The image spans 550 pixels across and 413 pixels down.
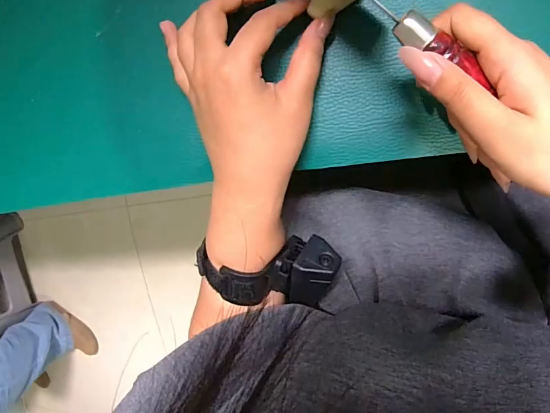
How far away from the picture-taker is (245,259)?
0.947 feet

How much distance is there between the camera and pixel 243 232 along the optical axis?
0.918ft

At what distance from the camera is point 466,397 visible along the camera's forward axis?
7.13 inches

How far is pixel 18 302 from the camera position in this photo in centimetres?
114.1

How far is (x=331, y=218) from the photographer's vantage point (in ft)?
1.259

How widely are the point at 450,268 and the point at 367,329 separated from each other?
0.386 feet

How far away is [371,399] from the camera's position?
0.186 meters

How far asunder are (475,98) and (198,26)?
6.68 inches

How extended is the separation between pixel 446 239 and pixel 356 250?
0.260 ft

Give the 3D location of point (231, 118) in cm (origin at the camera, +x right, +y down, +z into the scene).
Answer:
(-2.6, -5.1, 24.1)

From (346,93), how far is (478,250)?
167 millimetres

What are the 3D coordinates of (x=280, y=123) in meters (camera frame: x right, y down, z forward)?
(0.003, -0.050, 0.247)

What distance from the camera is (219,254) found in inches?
11.62

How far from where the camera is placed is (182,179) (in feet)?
1.009

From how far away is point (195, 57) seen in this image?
0.247 meters

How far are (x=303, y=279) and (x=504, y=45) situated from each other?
0.676ft

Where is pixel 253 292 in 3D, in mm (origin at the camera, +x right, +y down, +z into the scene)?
(-17, 64, 304)
